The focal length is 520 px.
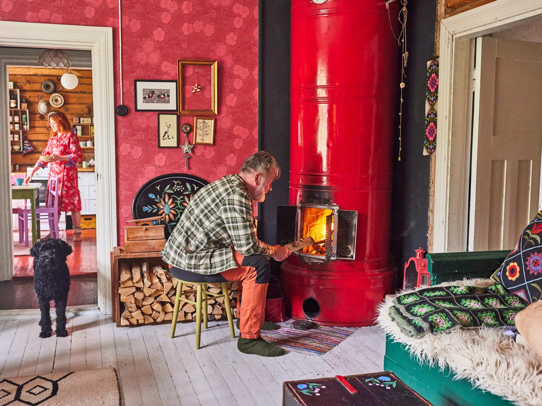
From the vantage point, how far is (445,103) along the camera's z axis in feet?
11.3

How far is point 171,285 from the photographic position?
376cm

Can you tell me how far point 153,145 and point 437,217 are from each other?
2176 mm

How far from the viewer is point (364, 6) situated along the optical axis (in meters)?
3.56

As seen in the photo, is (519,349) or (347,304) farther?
(347,304)

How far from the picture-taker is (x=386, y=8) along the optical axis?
3.63 m

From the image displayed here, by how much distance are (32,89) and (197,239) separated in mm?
6552

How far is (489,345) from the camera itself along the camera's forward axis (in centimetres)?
200

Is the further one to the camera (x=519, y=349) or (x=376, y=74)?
(x=376, y=74)

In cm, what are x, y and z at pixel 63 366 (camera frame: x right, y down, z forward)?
(-122, 96, 304)

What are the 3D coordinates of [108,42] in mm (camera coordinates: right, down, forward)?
(-1208, -1197, 3860)

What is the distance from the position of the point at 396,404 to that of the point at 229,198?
1706 millimetres

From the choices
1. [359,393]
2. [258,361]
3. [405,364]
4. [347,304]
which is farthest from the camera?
[347,304]

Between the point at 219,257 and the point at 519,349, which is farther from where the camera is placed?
the point at 219,257

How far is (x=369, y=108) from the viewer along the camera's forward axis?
144 inches

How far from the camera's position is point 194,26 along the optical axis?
4.04 meters

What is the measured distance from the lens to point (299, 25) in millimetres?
3744

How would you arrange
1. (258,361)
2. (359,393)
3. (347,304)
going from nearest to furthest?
(359,393), (258,361), (347,304)

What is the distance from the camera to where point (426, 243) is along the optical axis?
3.75m

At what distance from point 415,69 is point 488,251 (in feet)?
4.83

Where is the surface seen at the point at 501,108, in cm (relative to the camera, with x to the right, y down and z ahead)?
(151, -62, 345)

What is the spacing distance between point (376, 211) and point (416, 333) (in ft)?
5.27

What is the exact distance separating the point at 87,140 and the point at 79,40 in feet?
16.8
